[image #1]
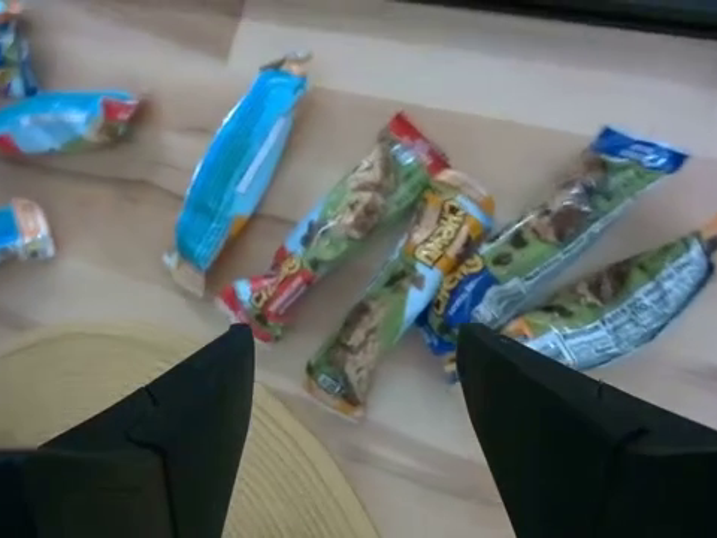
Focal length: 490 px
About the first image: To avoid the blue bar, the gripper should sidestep right.
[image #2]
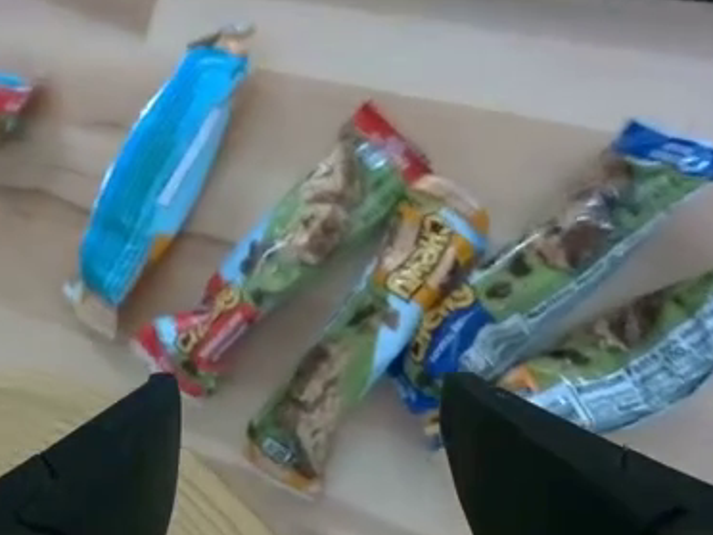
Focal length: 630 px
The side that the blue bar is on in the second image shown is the left.
